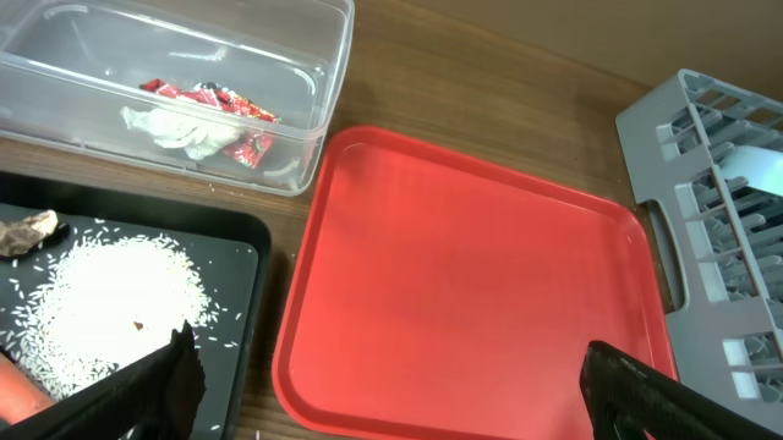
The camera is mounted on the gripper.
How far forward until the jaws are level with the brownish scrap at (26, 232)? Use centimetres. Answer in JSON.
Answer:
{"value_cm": 18.9}
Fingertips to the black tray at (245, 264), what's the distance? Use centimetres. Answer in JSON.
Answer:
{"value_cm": 28.2}
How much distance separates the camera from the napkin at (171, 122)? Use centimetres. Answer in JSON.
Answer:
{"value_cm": 32.3}
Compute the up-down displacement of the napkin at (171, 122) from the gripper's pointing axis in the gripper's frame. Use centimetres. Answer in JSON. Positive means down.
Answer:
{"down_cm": -0.3}
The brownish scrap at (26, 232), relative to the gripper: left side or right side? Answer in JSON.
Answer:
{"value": "left"}
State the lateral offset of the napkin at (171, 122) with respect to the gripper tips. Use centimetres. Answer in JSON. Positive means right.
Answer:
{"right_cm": -18.0}
